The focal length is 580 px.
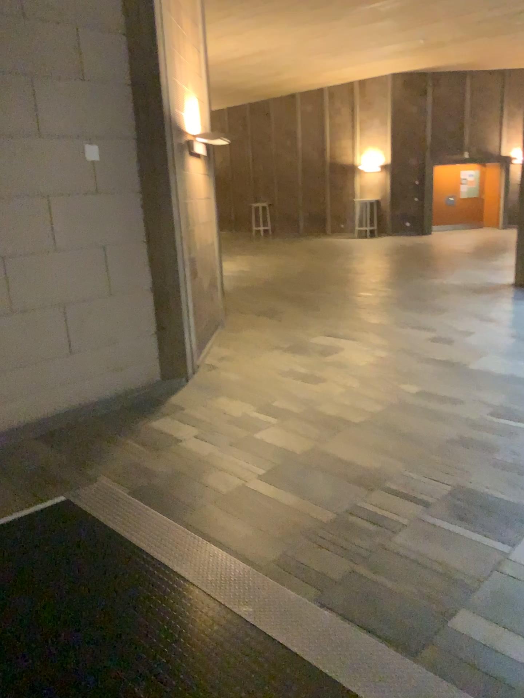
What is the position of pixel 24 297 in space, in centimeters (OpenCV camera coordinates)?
(-170, -32, 416)

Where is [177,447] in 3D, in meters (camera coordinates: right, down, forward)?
(-0.55, 0.70, 3.82)

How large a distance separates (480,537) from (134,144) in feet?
12.3

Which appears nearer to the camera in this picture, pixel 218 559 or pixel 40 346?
pixel 218 559

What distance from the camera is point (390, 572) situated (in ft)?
8.12

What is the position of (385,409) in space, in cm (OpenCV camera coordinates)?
(91, 50, 427)

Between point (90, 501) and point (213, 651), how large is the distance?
1361 millimetres

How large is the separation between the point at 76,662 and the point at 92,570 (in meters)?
0.55

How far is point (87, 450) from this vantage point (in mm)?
3855

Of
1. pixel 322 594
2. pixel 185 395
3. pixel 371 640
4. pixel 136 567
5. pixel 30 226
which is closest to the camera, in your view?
pixel 371 640

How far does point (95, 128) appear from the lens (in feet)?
14.4

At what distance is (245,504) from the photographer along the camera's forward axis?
10.1 feet

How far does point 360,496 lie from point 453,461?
2.32ft

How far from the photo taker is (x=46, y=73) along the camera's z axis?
4043 millimetres

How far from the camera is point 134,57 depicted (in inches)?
177

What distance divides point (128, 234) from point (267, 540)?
9.53 feet

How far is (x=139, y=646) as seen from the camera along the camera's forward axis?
2.09m

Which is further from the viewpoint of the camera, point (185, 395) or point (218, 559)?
point (185, 395)

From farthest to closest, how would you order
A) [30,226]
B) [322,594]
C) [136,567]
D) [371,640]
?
[30,226] → [136,567] → [322,594] → [371,640]

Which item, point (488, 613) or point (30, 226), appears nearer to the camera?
point (488, 613)

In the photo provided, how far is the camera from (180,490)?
10.6 ft

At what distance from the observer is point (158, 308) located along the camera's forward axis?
499 cm

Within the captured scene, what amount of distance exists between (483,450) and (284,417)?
1373mm
